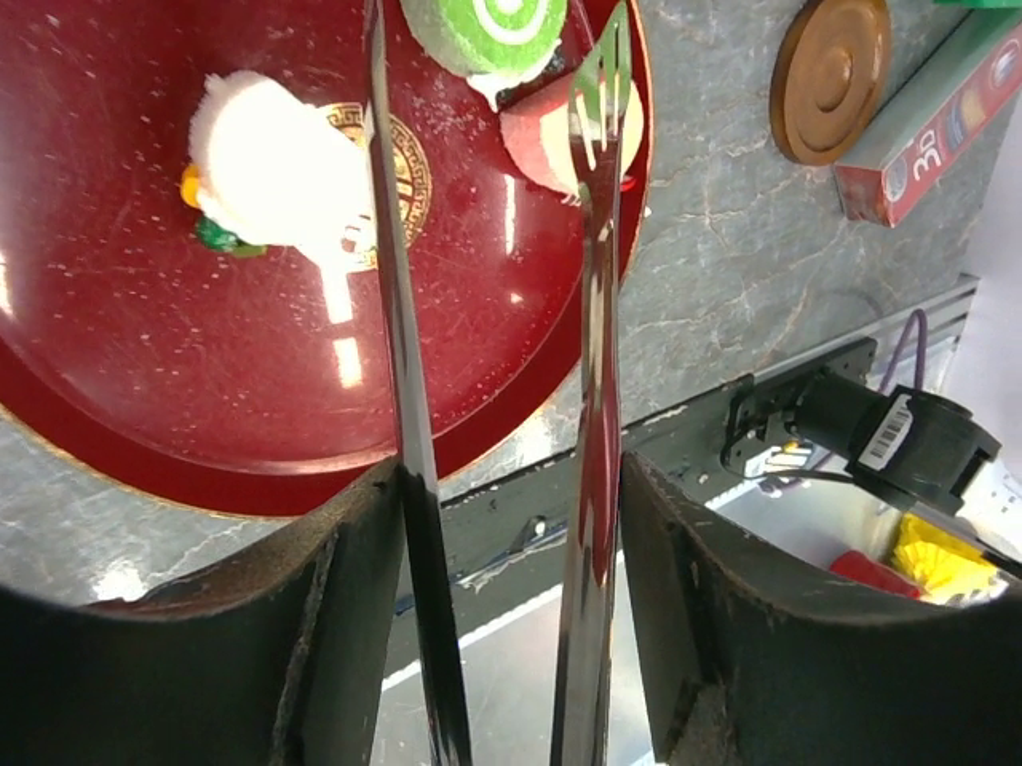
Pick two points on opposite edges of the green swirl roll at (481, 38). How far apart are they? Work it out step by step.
Physical size ≈ 5.7 cm
Opposite edges: (415, 38), (558, 38)
Size in the image = 558 - 415 = 143 px
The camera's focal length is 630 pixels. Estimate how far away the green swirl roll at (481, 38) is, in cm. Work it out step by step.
Distance = focal length * physical size / size in the image = 630 * 5.7 / 143 = 25.1 cm
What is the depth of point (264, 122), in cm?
20.7
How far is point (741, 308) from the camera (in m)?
0.465
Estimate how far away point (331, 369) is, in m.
0.296
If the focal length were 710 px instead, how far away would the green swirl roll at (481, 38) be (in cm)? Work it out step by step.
Distance = focal length * physical size / size in the image = 710 * 5.7 / 143 = 28.3 cm
